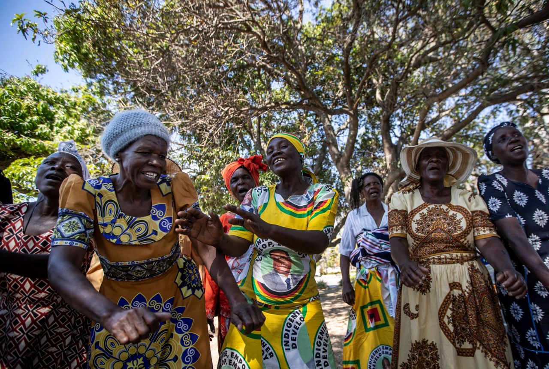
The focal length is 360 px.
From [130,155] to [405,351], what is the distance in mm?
2365

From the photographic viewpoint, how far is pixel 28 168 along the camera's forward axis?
293 inches

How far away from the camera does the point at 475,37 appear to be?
701cm

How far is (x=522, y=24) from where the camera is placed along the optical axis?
6039 millimetres

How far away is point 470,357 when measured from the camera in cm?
248

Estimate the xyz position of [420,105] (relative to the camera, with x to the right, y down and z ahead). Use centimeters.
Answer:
(342, -185, 849)

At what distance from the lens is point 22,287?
2254mm

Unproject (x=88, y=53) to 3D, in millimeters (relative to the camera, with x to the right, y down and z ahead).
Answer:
(-4128, -2911, 8094)

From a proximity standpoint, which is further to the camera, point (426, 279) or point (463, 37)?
point (463, 37)

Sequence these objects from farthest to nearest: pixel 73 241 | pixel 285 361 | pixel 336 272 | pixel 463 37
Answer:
pixel 336 272 > pixel 463 37 > pixel 285 361 > pixel 73 241

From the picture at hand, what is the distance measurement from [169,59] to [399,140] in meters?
6.43

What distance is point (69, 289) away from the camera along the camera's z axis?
1.49 m

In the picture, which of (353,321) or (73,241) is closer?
(73,241)

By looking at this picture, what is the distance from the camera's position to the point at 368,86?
416 inches

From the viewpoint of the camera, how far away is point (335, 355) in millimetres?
5035

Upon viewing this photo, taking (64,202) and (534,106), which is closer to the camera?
(64,202)

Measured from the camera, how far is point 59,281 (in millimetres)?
1531

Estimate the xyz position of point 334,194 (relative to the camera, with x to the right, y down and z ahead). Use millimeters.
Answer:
(424, 69, 2559)

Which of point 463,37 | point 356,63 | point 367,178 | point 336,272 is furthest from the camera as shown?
point 336,272

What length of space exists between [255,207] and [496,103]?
6855 mm

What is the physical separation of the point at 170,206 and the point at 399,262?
176 cm

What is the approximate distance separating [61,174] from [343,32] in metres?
6.83

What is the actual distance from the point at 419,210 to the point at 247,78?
7.62 m
